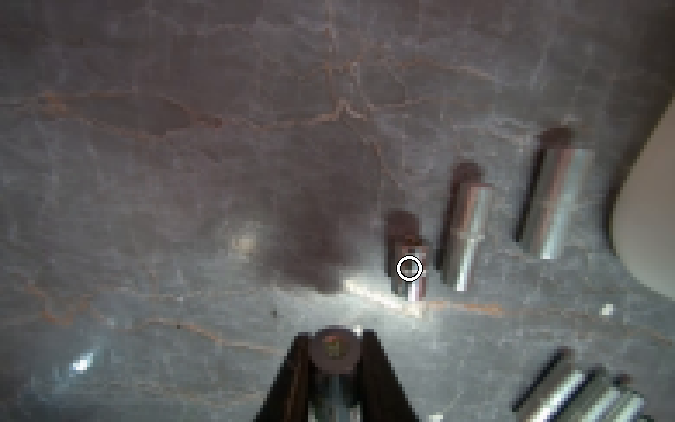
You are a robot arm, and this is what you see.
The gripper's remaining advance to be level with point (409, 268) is 1 inch.
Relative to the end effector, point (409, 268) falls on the right.
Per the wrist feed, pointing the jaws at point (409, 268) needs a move up.
